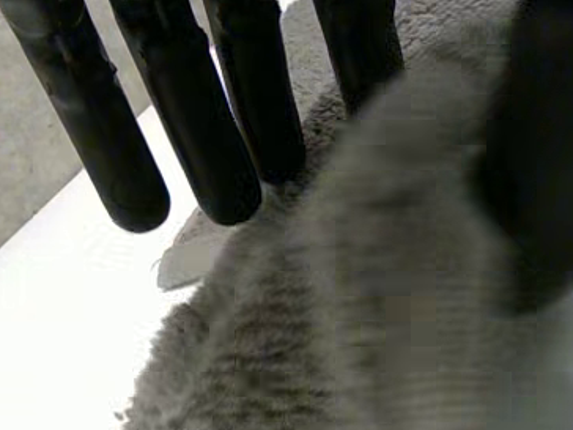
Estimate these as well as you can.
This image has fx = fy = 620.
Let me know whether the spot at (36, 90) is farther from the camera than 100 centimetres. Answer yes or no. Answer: No
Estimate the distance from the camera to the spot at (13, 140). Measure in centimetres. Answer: About 61.7 centimetres
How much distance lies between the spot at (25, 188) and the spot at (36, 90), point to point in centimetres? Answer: About 9.5 centimetres
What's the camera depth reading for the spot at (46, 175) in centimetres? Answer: About 63.3 centimetres
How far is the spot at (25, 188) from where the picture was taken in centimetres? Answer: About 62.7 centimetres
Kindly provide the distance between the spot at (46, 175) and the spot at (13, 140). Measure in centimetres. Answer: About 4.3 centimetres
